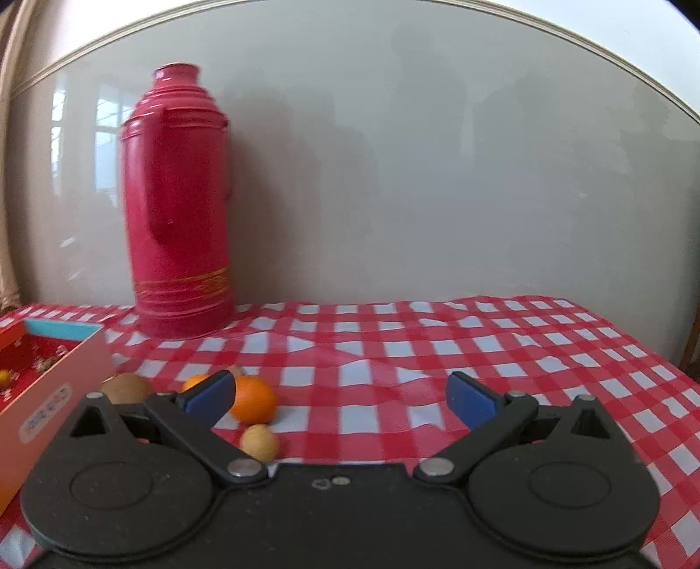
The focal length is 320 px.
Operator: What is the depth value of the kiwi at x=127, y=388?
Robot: 211 millimeters
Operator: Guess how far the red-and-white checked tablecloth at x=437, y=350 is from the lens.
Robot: 351 millimeters
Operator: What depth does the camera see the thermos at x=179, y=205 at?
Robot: 330 millimeters
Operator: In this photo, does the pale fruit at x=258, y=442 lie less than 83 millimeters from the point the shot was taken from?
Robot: no
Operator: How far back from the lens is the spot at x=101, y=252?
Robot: 490 millimeters
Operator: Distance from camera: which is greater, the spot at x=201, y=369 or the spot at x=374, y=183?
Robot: the spot at x=374, y=183
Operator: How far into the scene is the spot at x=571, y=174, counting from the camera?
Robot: 456 millimeters
